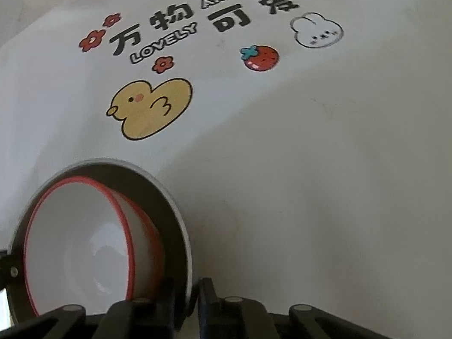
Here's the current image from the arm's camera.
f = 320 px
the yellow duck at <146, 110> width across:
5.9 centimetres.
